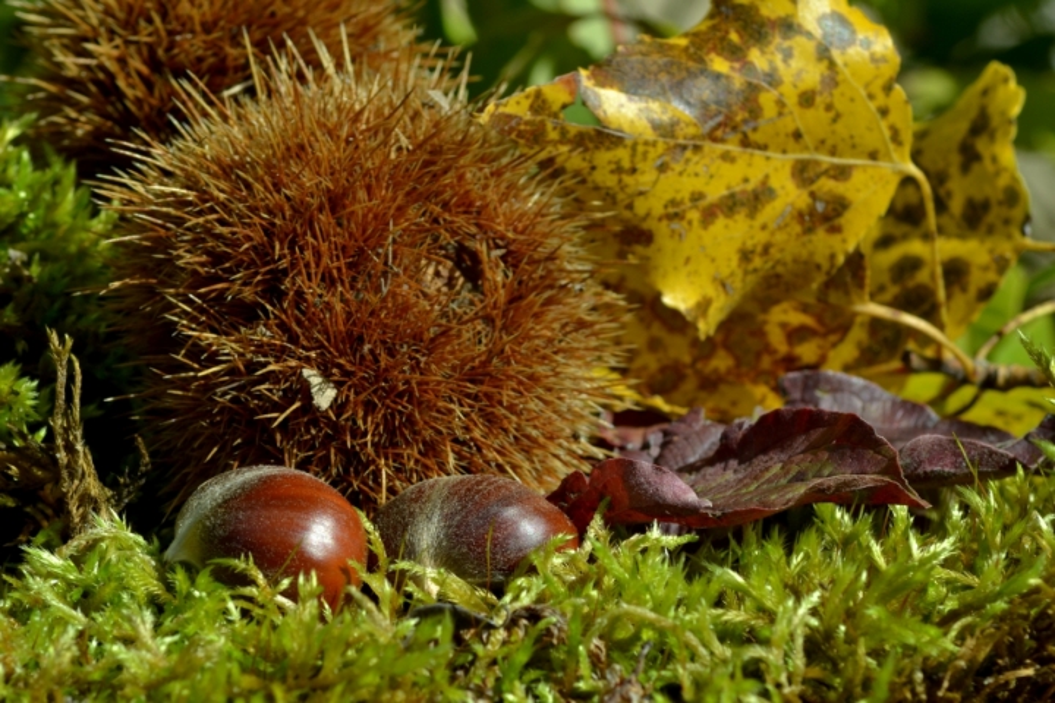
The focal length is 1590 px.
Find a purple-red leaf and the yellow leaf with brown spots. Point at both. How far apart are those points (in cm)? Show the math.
Purple-red leaf: at (743, 473), depth: about 21.7 cm
Yellow leaf with brown spots: at (961, 216), depth: about 26.8 cm
Gap across the image: about 5.9 cm
Depth gap = 26.8 - 21.7 = 5.1 cm
Straight-line distance = sqrt(gap across the image^2 + depth gap^2) = sqrt(5.9^2 + 5.1^2) = 7.8 cm
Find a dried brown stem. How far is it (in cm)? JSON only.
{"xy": [981, 372], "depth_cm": 25.6}
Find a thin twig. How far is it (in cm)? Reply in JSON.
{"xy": [919, 328], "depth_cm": 25.4}
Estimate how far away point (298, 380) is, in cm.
20.9
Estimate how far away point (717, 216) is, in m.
0.239
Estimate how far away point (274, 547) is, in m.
0.193
